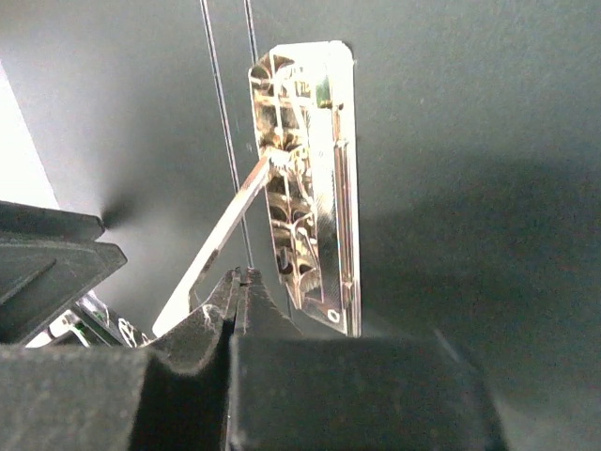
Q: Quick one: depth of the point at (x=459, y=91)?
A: ~96 mm
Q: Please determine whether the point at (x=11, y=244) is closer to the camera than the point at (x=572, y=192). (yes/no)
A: no
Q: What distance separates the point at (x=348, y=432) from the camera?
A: ~29 mm
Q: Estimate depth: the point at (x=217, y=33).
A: ~132 mm
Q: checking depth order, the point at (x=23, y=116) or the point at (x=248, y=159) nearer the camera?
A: the point at (x=248, y=159)
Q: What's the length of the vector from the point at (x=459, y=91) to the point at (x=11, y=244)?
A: ~192 mm
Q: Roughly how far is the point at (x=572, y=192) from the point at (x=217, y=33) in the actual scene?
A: ~110 mm
